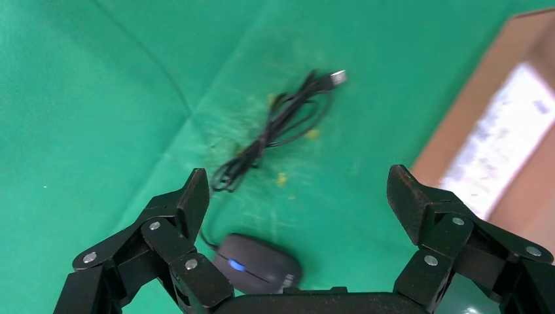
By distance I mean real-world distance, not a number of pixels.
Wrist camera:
how far is it pixel column 251, row 157 to pixel column 539, row 279
Tell me briefly.
About 9.6 inches apart.
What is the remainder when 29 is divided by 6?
5
Are the camera and pixel column 133, row 235 less than 9 inches apart? True or false?
true
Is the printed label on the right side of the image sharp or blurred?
It is blurred.
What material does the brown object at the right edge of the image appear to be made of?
It appears to be made of cardboard.
Please report the distance between the lens and pixel column 442, row 127. Tell me briefly.
Around 13.8 inches.
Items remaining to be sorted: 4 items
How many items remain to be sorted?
4 items
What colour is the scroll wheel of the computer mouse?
The scroll wheel is blue.
Which is closer: pixel column 539, row 279, pixel column 251, row 157? Tell me briefly.
Pixel column 539, row 279 is the nearer one.
